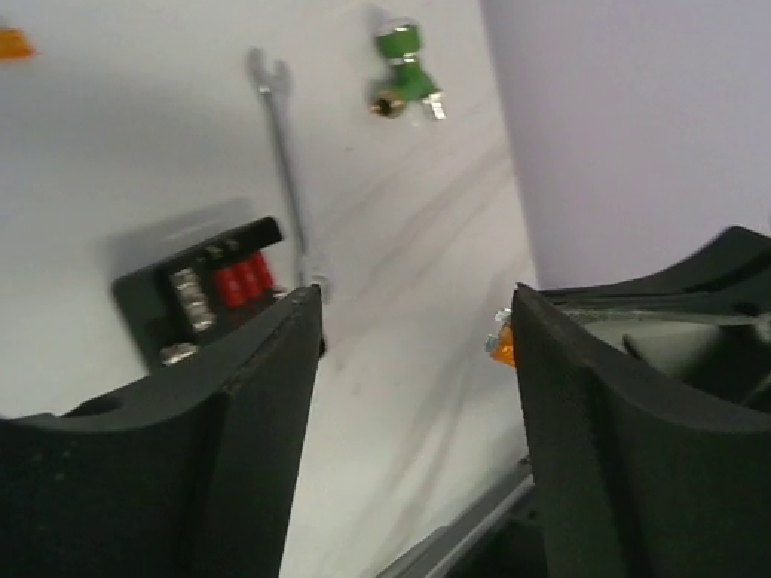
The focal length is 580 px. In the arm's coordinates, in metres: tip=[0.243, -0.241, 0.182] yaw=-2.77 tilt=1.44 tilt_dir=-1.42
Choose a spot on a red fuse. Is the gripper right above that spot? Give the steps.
Red fuse: at (226, 280)
Spot straight below the gripper: (33, 365)
Offset right in the picture ≈ 0.060 m
Offset up in the picture ≈ 0.047 m
Picture right, in the arm's axes = (cos(yaw), sin(yaw)) = (cos(-2.77), sin(-2.77)) = (-0.932, -0.363)
Picture up, in the arm's axes = (-sin(yaw), cos(yaw)) = (0.363, -0.932)
Move = offset right × picture right + offset up × picture up = 0.060 × (-0.932, -0.363) + 0.047 × (0.363, -0.932) = (-0.039, -0.066) m
New position = tip + move = (0.243, -0.241) + (-0.039, -0.066) = (0.204, -0.307) m
Distance to move = √((-0.039)² + (-0.066)²) = 0.077 m
Lined up (within 0.02 m)? 0.077 ≥ 0.02, so no
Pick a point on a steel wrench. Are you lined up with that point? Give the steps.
Steel wrench: at (272, 86)
Spot straight below the gripper: (33, 365)
Offset right in the picture ≈ 0.097 m
Offset up in the picture ≈ 0.200 m
Picture right, in the arm's axes = (cos(yaw), sin(yaw)) = (cos(-2.77), sin(-2.77)) = (-0.932, -0.363)
Picture up, in the arm's axes = (-sin(yaw), cos(yaw)) = (0.363, -0.932)
Move = offset right × picture right + offset up × picture up = 0.097 × (-0.932, -0.363) + 0.200 × (0.363, -0.932) = (-0.018, -0.222) m
New position = tip + move = (0.243, -0.241) + (-0.018, -0.222) = (0.225, -0.463) m
Distance to move = √((-0.018)² + (-0.222)²) = 0.223 m
Lined up (within 0.02 m)? 0.223 ≥ 0.02, so no
